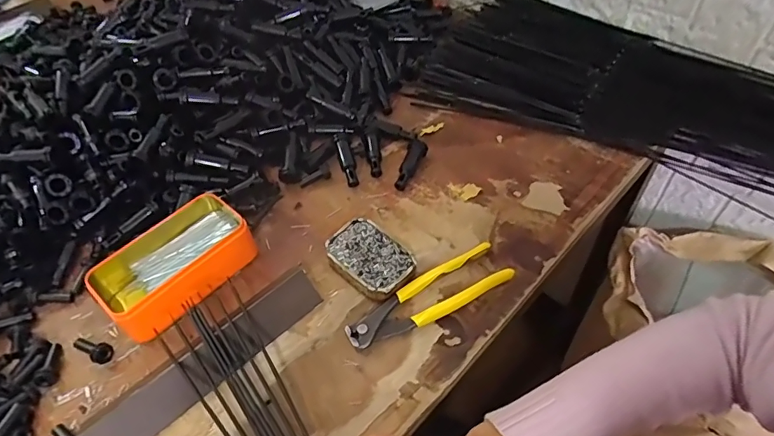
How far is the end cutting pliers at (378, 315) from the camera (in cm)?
45.9
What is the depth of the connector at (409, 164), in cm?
56.7
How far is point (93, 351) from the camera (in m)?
0.440
